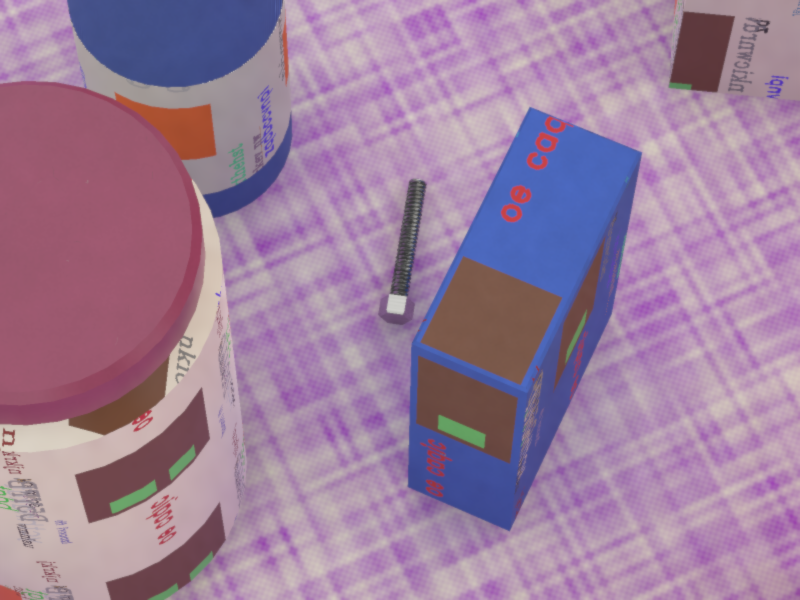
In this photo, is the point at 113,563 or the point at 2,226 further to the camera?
the point at 113,563

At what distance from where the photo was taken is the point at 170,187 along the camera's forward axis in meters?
0.574

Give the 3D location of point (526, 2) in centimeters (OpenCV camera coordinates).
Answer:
(3.5, -8.1, 75.7)

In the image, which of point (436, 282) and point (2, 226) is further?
point (436, 282)

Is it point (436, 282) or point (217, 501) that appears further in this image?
point (436, 282)

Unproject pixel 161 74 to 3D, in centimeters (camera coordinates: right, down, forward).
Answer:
(-5.7, -5.3, 65.6)

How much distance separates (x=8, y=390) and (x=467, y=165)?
0.694ft

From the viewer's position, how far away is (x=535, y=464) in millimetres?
687

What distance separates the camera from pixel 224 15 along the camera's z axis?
0.648 m

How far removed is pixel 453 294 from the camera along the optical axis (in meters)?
0.618

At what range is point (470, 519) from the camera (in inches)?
27.39

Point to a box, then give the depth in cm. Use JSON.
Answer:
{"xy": [518, 317], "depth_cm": 61.6}

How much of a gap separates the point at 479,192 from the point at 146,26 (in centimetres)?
12.4

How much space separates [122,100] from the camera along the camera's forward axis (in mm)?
675

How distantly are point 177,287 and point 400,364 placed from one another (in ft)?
0.510

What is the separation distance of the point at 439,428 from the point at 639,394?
0.078 m

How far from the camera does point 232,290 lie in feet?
2.365

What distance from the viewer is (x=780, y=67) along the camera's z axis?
28.68 inches
